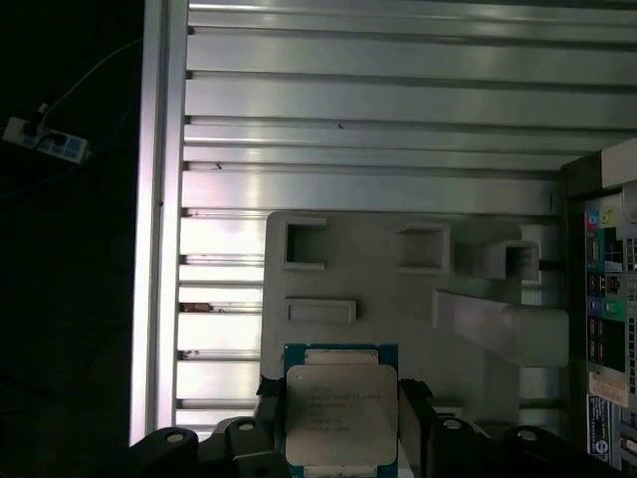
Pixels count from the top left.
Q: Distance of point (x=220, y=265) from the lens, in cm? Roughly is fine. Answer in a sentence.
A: In camera coordinates, point (x=220, y=265) has a depth of 33 centimeters.
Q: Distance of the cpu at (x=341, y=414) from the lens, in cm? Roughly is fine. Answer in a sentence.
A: In camera coordinates, the cpu at (x=341, y=414) has a depth of 15 centimeters.
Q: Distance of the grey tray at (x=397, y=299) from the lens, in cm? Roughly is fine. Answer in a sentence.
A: In camera coordinates, the grey tray at (x=397, y=299) has a depth of 33 centimeters.
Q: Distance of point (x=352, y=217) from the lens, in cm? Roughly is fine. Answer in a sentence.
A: In camera coordinates, point (x=352, y=217) has a depth of 33 centimeters.
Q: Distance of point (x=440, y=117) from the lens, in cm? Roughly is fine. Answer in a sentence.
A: In camera coordinates, point (x=440, y=117) has a depth of 34 centimeters.
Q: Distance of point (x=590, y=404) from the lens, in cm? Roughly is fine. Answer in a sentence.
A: In camera coordinates, point (x=590, y=404) has a depth of 32 centimeters.
